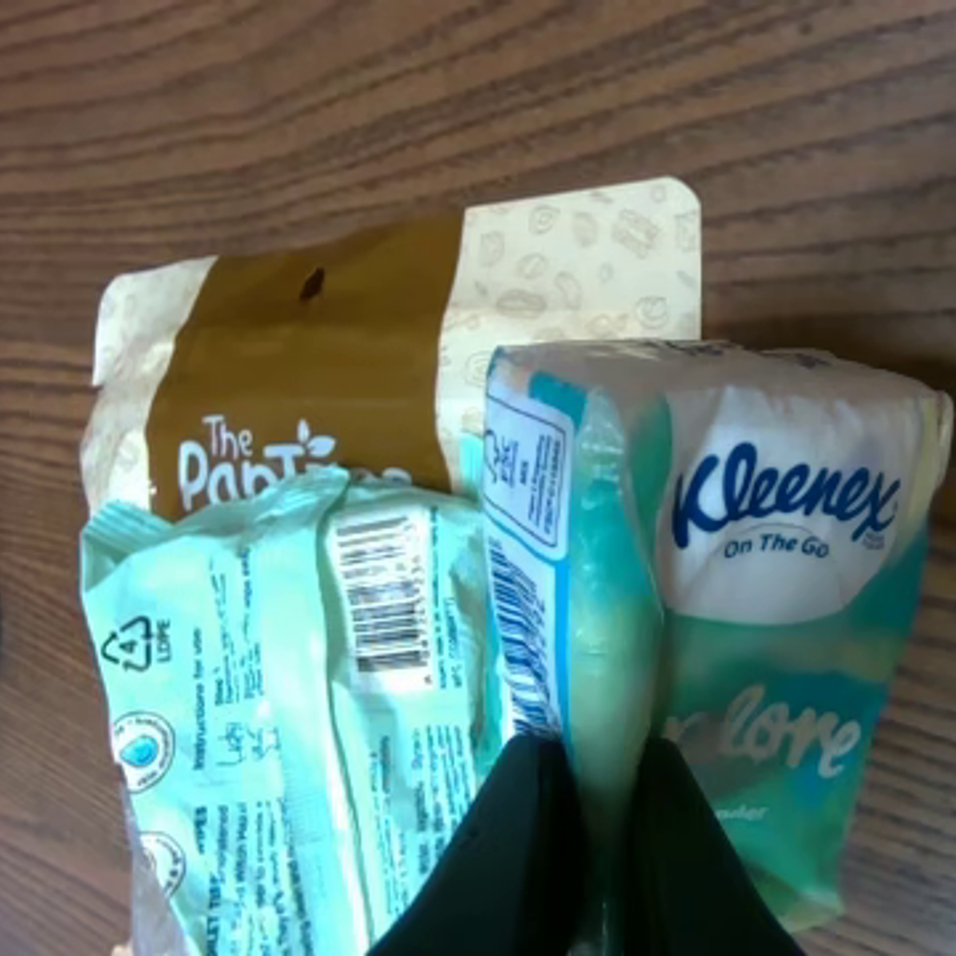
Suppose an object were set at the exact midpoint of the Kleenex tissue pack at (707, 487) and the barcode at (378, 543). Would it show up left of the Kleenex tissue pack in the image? yes
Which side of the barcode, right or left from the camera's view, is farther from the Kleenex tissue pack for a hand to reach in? left
